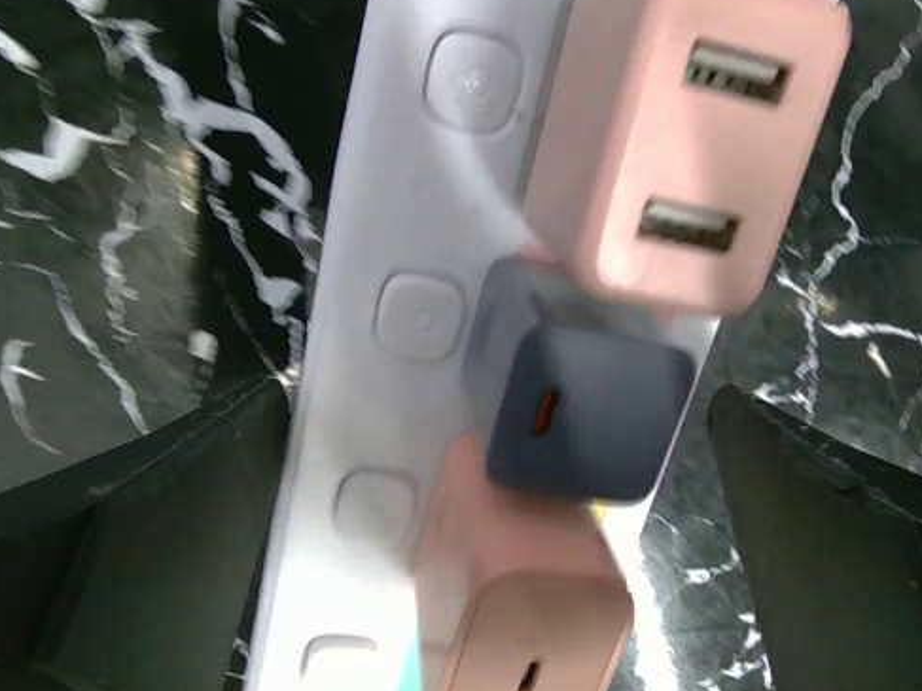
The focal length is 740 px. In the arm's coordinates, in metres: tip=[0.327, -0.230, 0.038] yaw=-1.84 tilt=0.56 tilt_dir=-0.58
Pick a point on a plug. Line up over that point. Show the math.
Plug: pixel (701, 63)
Going straight down, the gripper lands at: (498, 407)
Offset right in the picture ≈ 0.014 m
Offset up in the picture ≈ 0.067 m
Picture right, in the arm's axes = (cos(yaw), sin(yaw)) = (cos(-1.84), sin(-1.84)) = (-0.266, -0.964)
Picture up, in the arm's axes = (-sin(yaw), cos(yaw)) = (0.964, -0.266)
Move = offset right × picture right + offset up × picture up = 0.014 × (-0.266, -0.964) + 0.067 × (0.964, -0.266) = (0.061, -0.031) m
New position = tip + move = (0.327, -0.230) + (0.061, -0.031) = (0.388, -0.261) m
Length of the move = √(0.061² + (-0.031)²) = 0.068 m
Lined up already (within 0.02 m)? 0.068 ≥ 0.02, so no
